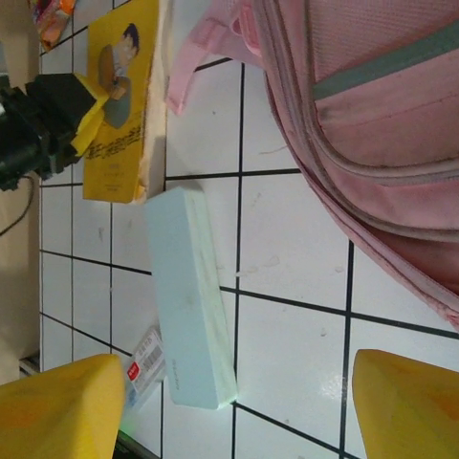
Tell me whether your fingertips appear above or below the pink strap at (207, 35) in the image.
below
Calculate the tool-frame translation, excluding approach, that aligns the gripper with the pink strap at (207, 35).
0.9 inches left / 3.2 inches up
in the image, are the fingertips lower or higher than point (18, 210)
lower
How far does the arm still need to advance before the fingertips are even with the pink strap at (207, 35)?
12.5 inches
